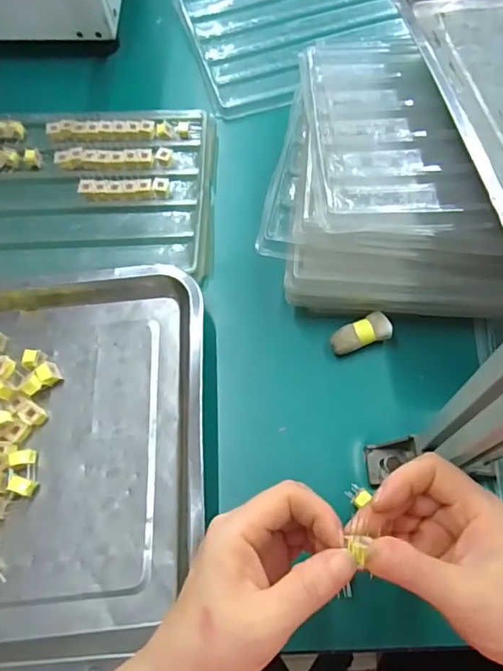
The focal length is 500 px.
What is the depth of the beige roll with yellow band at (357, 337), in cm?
41.1
